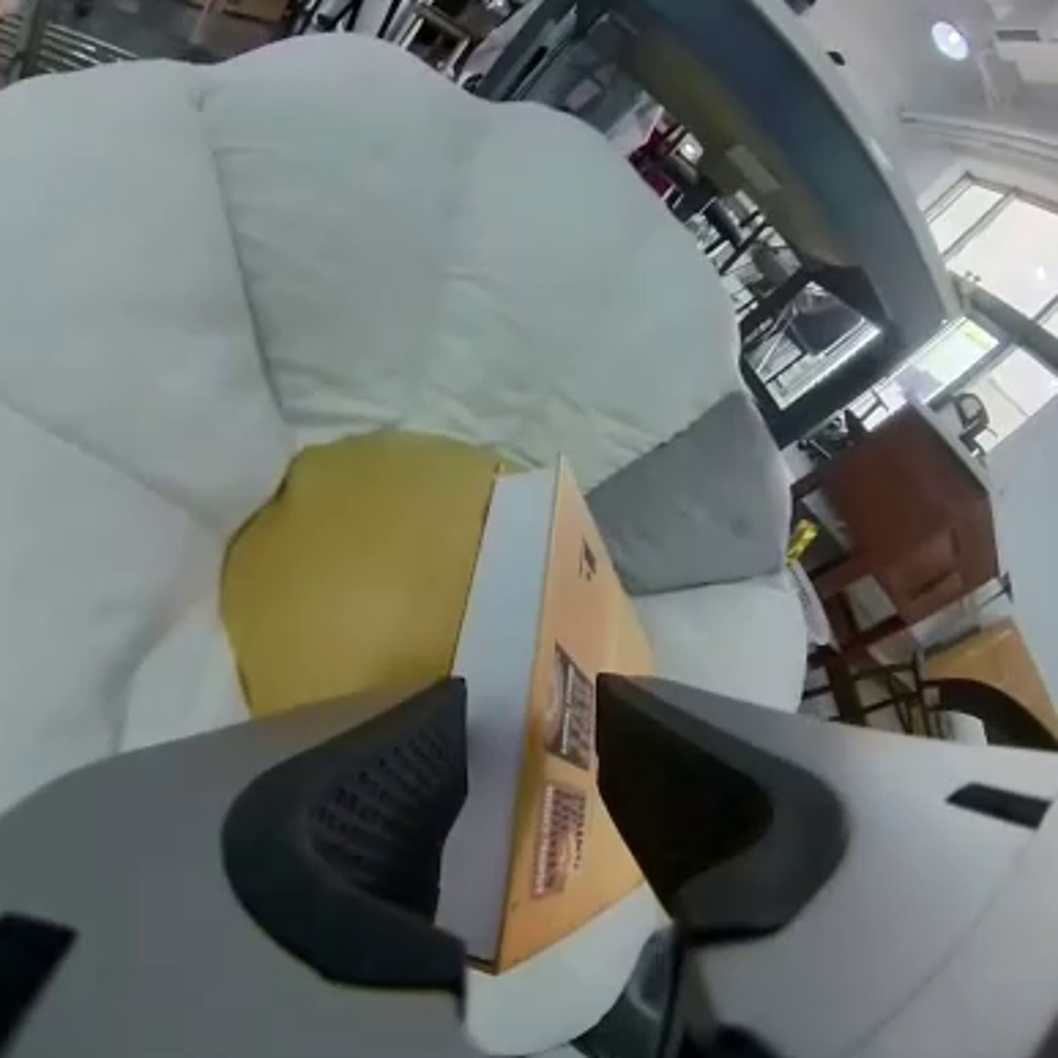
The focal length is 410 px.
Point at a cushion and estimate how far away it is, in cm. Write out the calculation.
Location: (701, 509)
Edge pixels: (663, 443), (731, 580)
Size in the image = √((731 - 663)² + (580 - 443)²) = 153 px
Actual size ≈ 19.3 cm
Distance from the camera = focal length · actual size / size in the image = 410 · 19.3 / 153 = 51.7 cm
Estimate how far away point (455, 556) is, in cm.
31.0
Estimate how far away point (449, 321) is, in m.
0.370
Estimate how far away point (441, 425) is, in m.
0.416
